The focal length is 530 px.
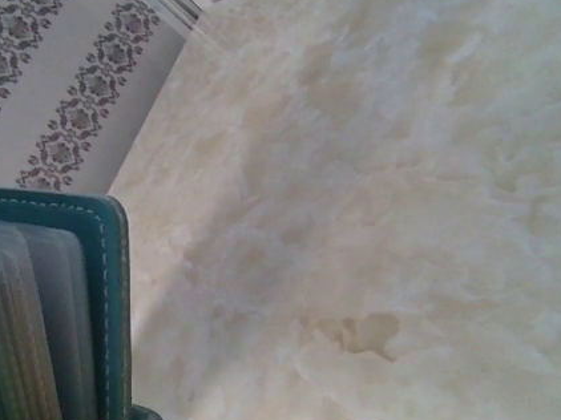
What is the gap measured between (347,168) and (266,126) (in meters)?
0.138

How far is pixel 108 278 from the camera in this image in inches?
3.32

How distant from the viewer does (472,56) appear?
0.365 m

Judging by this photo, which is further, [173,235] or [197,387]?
[173,235]

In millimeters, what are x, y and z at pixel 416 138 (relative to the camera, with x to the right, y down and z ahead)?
(89, -46, 360)

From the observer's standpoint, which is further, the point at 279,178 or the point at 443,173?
the point at 279,178

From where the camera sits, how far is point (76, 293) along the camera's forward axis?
8.1 cm

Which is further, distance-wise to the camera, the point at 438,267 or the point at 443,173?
the point at 443,173

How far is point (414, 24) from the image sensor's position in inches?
16.78

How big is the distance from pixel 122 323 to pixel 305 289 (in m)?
0.277

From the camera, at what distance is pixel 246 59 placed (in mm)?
616

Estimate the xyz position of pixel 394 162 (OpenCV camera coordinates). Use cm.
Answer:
(7.5, -3.1, 36.3)

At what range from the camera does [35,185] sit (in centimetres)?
71.9

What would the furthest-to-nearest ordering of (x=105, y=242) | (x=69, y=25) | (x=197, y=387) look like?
(x=69, y=25)
(x=197, y=387)
(x=105, y=242)

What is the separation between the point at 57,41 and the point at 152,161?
0.252 meters

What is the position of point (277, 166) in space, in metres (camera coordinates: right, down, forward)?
(-0.004, -0.037, 0.457)

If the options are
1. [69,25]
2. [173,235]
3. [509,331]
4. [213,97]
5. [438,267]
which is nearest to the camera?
[509,331]

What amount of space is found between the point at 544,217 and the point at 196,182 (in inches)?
13.99

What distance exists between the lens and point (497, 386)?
0.241 metres

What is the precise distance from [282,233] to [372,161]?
8.6 centimetres

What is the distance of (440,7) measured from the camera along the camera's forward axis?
1.364 feet

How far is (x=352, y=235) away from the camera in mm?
354

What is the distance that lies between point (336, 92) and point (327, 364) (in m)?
0.237
